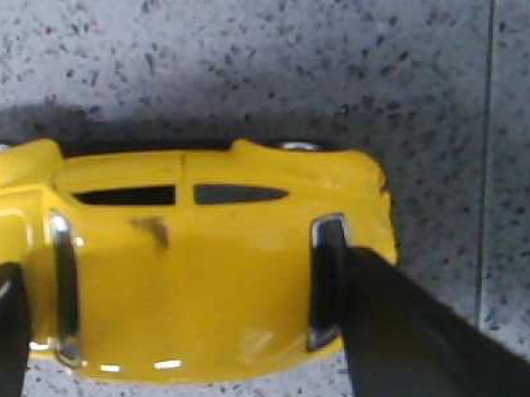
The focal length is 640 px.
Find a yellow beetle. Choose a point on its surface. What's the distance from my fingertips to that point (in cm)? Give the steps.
Where the fingertips would meet: pixel (195, 304), depth ≈ 11.7 cm
Yellow beetle: pixel (166, 260), depth ≈ 11.6 cm
Ahead = object depth − fingertip depth = 11.6 − 11.7 = -0.1 cm
Right of the fingertips ≈ -0.5 cm
Down from the fingertips ≈ -0.8 cm
Total distance = √(ahead² + right² + down²) = √((-0.1)² + (-0.5)² + (-0.8)²) = 0.9 cm
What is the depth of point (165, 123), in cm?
15.2
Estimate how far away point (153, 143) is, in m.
0.15
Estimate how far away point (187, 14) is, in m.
0.15
